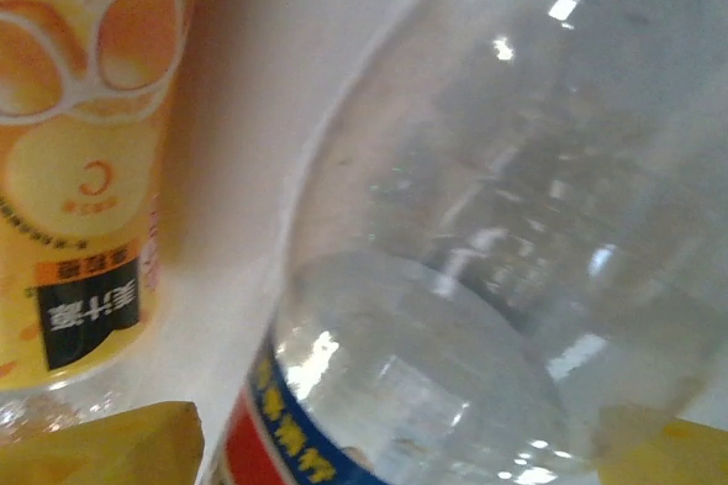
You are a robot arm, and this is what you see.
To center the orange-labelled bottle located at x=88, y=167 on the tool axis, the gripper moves 57 mm to the left and 47 mm up.
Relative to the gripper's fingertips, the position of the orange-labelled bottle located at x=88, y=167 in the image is higher.
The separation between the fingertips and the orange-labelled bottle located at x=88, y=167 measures 75 mm.
